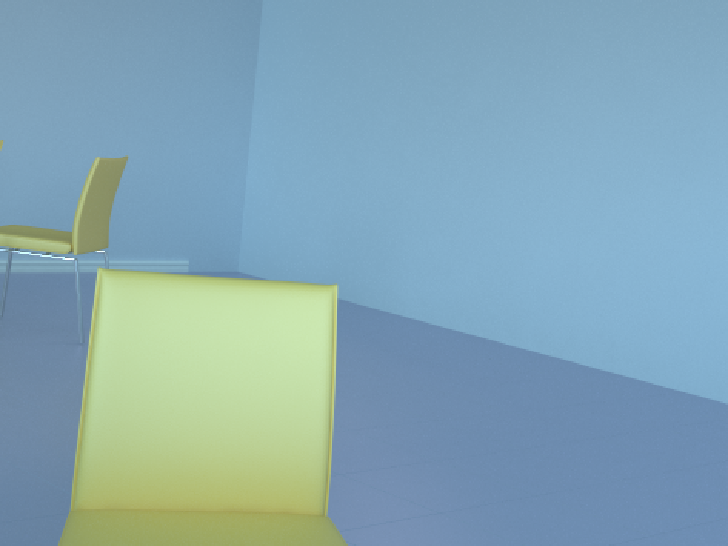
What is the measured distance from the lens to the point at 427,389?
494 centimetres

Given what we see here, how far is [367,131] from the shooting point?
697 cm

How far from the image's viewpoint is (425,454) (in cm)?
398

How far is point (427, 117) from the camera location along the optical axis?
21.6ft

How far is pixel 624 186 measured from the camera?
18.3ft

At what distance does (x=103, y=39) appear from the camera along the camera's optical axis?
7164 millimetres

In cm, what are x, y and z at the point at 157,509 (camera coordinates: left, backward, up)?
(29, -200, -34)

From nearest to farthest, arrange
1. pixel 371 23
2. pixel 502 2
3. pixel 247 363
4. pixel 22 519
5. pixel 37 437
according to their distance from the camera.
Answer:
pixel 247 363, pixel 22 519, pixel 37 437, pixel 502 2, pixel 371 23

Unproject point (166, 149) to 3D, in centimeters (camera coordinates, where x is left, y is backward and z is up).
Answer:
(105, -750, 66)

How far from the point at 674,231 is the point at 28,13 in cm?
343

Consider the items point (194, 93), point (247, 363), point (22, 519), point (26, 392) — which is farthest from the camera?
point (194, 93)

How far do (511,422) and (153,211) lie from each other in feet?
11.5

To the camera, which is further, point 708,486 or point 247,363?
point 708,486

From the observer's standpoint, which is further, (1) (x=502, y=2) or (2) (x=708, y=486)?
(1) (x=502, y=2)

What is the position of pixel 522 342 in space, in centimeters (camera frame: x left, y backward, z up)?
(-71, -606, -31)

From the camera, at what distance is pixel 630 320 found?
5554 mm

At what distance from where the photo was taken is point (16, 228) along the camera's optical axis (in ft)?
18.0

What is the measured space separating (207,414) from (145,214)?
5.58 m

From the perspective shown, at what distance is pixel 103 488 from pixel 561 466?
2211 millimetres

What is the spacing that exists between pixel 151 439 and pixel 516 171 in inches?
169

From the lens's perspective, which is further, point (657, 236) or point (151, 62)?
point (151, 62)

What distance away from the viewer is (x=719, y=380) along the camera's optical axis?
5.19 meters

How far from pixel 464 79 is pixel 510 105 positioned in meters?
0.35
